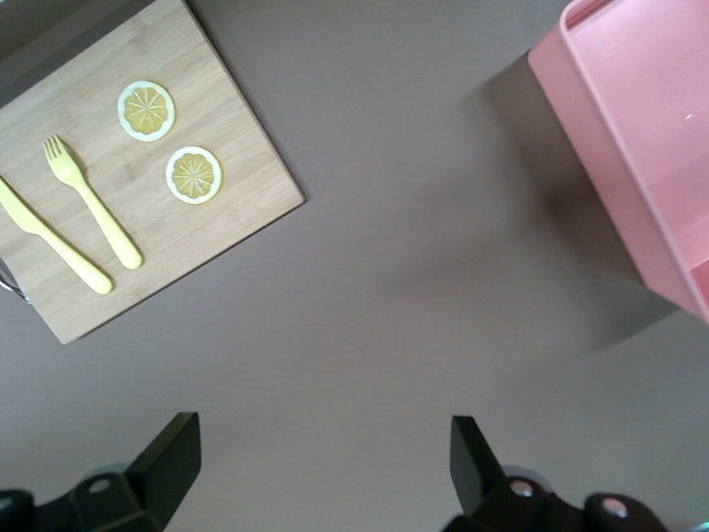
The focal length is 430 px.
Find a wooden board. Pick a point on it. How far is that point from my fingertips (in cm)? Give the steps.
Where the fingertips would meet: at (328, 424), depth ≈ 16.4 cm
Wooden board: at (161, 47), depth ≈ 42.7 cm
Forward = object depth − fingertip depth = 42.7 − 16.4 = 26.3 cm
Right of the fingertips ≈ -18.6 cm
Down from the fingertips ≈ -28.1 cm
Total distance = √(forward² + right² + down²) = √(26.3² + (-18.6)² + (-28.1)²) = 42.7 cm
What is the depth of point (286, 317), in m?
0.497
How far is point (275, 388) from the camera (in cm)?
51.6
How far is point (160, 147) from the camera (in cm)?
44.7
